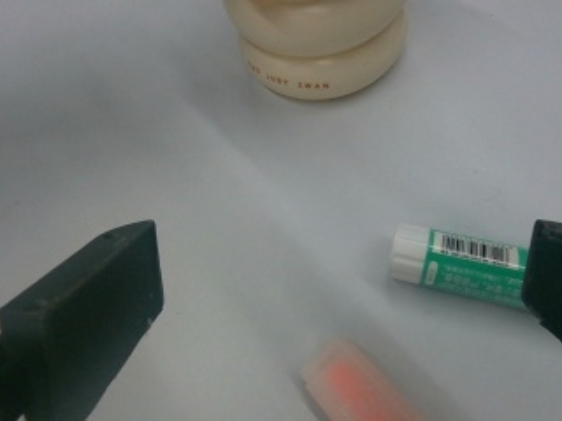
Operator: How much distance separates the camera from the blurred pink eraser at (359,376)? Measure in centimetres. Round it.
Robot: I'd say 14 cm.
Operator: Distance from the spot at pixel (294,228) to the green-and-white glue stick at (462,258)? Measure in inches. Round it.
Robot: ~3 in
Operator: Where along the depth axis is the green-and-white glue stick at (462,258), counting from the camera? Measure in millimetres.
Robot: That's 147 mm.
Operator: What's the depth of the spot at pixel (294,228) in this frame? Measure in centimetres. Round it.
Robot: Looks like 19 cm.
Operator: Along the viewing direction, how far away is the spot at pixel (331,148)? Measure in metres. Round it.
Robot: 0.21 m or so.
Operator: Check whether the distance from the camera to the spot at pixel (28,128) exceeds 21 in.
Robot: no
